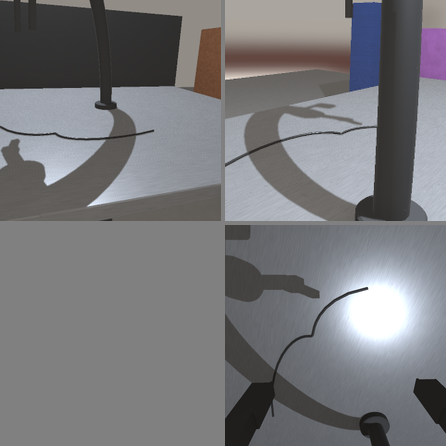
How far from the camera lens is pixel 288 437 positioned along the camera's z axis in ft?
1.603

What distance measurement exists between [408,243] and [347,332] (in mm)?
234

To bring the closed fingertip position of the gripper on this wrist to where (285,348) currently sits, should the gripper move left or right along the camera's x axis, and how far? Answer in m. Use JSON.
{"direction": "left", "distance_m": 0.136}

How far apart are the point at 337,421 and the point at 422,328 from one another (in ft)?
1.199

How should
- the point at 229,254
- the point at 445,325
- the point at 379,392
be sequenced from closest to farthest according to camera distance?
the point at 229,254 → the point at 445,325 → the point at 379,392

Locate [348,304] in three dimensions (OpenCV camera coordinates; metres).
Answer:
(0.031, -0.073, 0.362)

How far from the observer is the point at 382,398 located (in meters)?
0.453

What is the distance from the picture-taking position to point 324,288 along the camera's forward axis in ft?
1.144

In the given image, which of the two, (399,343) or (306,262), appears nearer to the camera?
(306,262)

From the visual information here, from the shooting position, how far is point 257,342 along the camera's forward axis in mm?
384

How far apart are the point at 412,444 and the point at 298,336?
20.65 inches

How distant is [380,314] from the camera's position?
1.222ft

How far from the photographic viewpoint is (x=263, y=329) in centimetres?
37.5

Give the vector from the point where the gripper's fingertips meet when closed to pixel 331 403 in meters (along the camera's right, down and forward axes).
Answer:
(-0.019, 0.162, 0.333)

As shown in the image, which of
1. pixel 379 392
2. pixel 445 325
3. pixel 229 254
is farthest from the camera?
pixel 379 392

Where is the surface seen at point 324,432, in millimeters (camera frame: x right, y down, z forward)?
(-34, 309, 488)

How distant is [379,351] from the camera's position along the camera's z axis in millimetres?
404

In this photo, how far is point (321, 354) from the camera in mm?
401

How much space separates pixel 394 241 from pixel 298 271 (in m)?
0.212

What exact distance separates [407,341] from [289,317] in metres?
0.303

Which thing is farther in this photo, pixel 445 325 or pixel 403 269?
pixel 445 325

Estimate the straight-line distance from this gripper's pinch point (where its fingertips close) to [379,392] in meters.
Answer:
0.369

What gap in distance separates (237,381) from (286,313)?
24.0cm

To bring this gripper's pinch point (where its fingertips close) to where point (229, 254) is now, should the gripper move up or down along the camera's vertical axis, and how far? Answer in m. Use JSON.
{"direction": "up", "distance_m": 0.210}

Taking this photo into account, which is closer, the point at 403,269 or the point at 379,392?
the point at 403,269

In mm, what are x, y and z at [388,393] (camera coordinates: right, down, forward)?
(155, 167, 447)

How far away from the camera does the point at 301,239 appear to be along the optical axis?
317 millimetres
